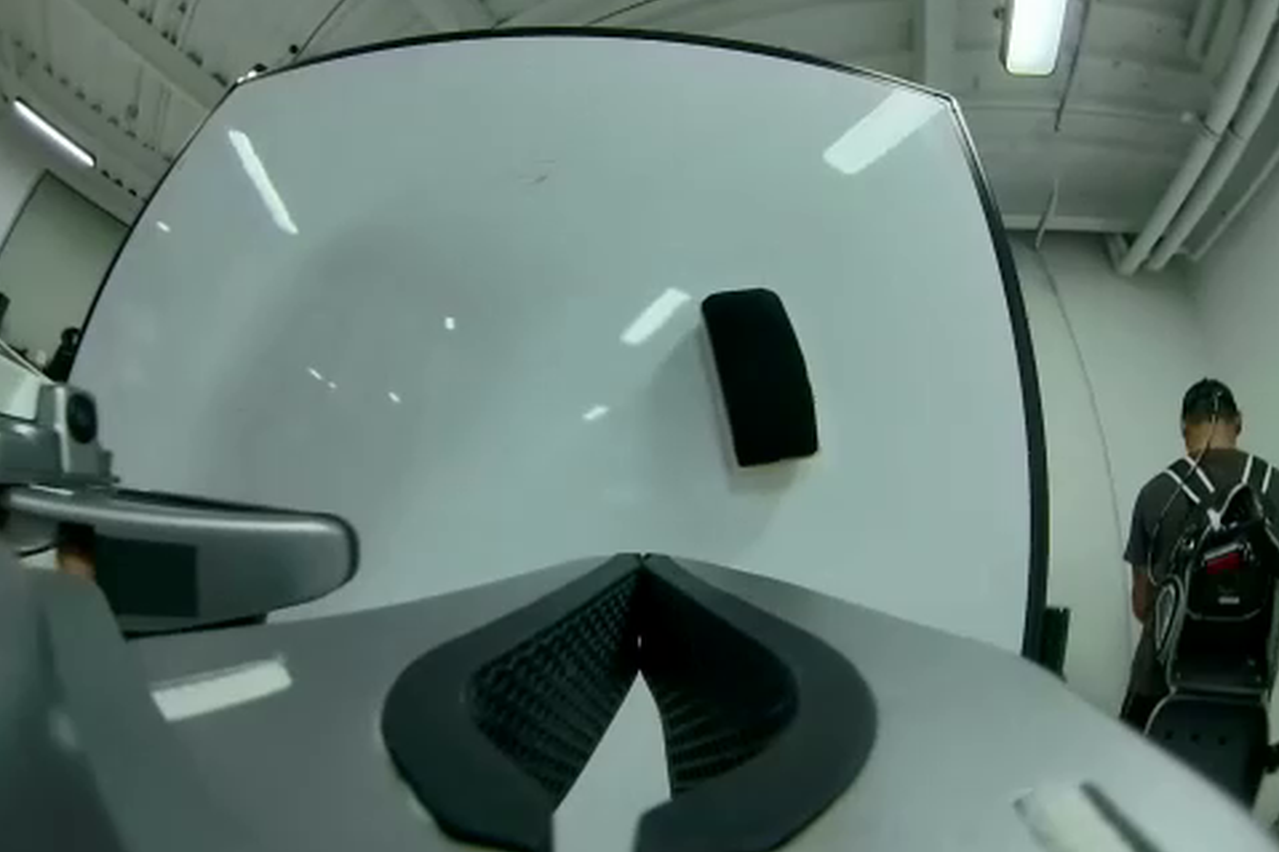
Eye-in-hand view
i need the depth for the eraser at pixel (762, 380)
(A) 52.8cm
(B) 11.3cm
(C) 24.4cm
(D) 5.2cm
C

I'm curious how long the eraser at pixel (762, 380) is.
(A) 11.2cm
(B) 7.0cm
A

Looking at the picture, what's the actual width of the eraser at pixel (762, 380)?
(A) 9.6cm
(B) 6.0cm
(C) 15.3cm
B

